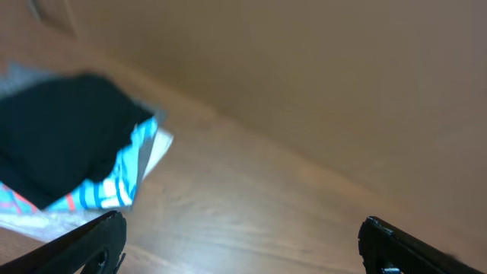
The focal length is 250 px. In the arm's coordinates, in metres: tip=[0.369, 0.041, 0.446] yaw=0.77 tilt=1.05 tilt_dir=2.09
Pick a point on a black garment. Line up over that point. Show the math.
Black garment: at (70, 119)
Spot straight below the gripper: (144, 270)
Error right in the image ≈ -0.166 m
Error up in the image ≈ 0.203 m
Image right, in the arm's axes = (cos(yaw), sin(yaw)) = (cos(0.77), sin(0.77)) = (0.718, 0.696)
Image up, in the arm's axes = (-sin(yaw), cos(yaw)) = (-0.696, 0.718)
Move = error right × image right + error up × image up = -0.166 × (0.718, 0.696) + 0.203 × (-0.696, 0.718) = (-0.260, 0.030) m
Target = tip + move = (0.369, 0.041) + (-0.260, 0.030) = (0.109, 0.071) m
Length of the move = √((-0.260)² + 0.030²) = 0.262 m
Already lined up (within 0.02 m)? 0.262 ≥ 0.02, so no
